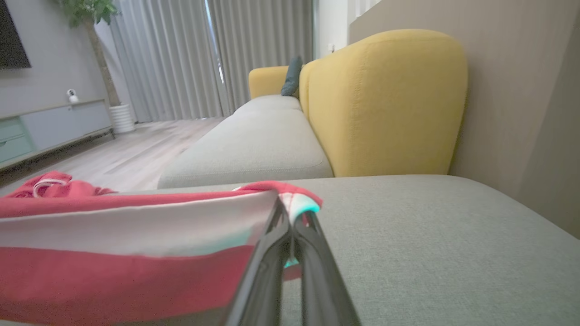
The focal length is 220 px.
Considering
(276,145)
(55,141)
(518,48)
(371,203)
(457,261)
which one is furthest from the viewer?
(55,141)

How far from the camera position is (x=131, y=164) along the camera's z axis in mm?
1883

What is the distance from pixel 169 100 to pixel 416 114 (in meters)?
4.081

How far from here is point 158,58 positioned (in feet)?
11.244

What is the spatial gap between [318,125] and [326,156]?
1.015 feet

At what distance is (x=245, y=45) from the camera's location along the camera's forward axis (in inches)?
134.24

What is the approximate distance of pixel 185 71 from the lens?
11.549 feet

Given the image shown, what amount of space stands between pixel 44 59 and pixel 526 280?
3.813 meters

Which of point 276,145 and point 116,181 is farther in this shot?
point 116,181

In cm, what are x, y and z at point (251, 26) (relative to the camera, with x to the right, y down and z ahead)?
(-57.8, -232.2, 330.7)

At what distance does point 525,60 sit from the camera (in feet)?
1.355

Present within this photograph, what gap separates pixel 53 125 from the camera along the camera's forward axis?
79.03 inches

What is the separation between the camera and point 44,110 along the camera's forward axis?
1.910m

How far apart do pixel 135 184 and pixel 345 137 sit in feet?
4.827

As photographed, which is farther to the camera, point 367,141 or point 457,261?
point 367,141

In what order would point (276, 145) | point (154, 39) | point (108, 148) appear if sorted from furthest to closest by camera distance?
point (154, 39) → point (108, 148) → point (276, 145)

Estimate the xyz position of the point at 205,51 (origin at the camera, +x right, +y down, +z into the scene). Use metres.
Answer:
(-1.319, -2.003, 3.417)

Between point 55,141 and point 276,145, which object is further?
point 55,141

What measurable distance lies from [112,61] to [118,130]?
3.681ft

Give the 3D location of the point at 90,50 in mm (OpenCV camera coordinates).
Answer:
(-2658, -1734, 2836)

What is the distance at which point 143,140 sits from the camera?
264.4cm

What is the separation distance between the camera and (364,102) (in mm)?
552

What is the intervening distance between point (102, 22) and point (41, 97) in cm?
156.8
